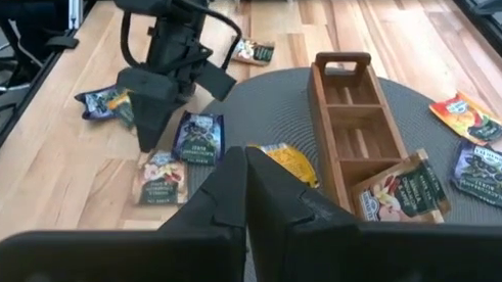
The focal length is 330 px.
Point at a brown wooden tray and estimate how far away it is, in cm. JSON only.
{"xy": [360, 144], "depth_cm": 39.8}
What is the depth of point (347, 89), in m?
0.46
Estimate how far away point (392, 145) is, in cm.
35.6
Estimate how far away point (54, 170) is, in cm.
41.3
